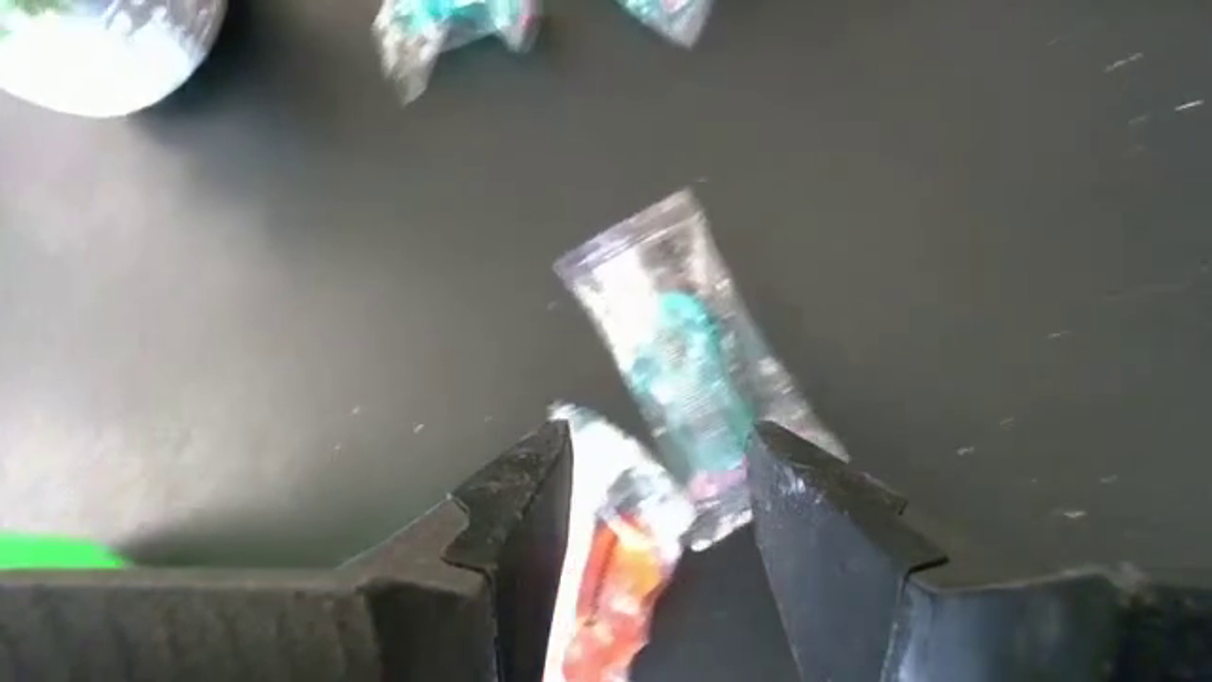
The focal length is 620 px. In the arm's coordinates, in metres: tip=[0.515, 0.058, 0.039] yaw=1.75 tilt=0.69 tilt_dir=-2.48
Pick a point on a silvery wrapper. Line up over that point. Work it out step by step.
Silvery wrapper: at (650, 262)
Spot straight below the gripper: (712, 465)
Gap right in the picture ≈ -0.014 m
Gap up in the picture ≈ 0.053 m
Picture right, in the arm's axes = (cos(yaw), sin(yaw)) = (cos(1.75), sin(1.75)) = (-0.178, 0.984)
Picture up, in the arm's axes = (-sin(yaw), cos(yaw)) = (-0.984, -0.178)
Move = gap right × picture right + gap up × picture up = -0.014 × (-0.178, 0.984) + 0.053 × (-0.984, -0.178) = (-0.050, -0.023) m
Goal = tip + move = (0.515, 0.058) + (-0.050, -0.023) = (0.465, 0.035) m
Length of the move = √((-0.050)² + (-0.023)²) = 0.055 m
Lined up already (within 0.02 m)? 0.055 ≥ 0.02, so no
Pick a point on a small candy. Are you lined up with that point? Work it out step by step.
Small candy: at (419, 29)
Spot straight below the gripper: (712, 465)
Gap right in the picture ≈ -0.085 m
Gap up in the picture ≈ 0.139 m
Picture right, in the arm's axes = (cos(yaw), sin(yaw)) = (cos(1.75), sin(1.75)) = (-0.178, 0.984)
Picture up, in the arm's axes = (-sin(yaw), cos(yaw)) = (-0.984, -0.178)
Move = gap right × picture right + gap up × picture up = -0.085 × (-0.178, 0.984) + 0.139 × (-0.984, -0.178) = (-0.122, -0.108) m
Goal = tip + move = (0.515, 0.058) + (-0.122, -0.108) = (0.393, -0.050) m
Length of the move = √((-0.122)² + (-0.108)²) = 0.163 m
Lined up (within 0.02 m)? 0.163 ≥ 0.02, so no
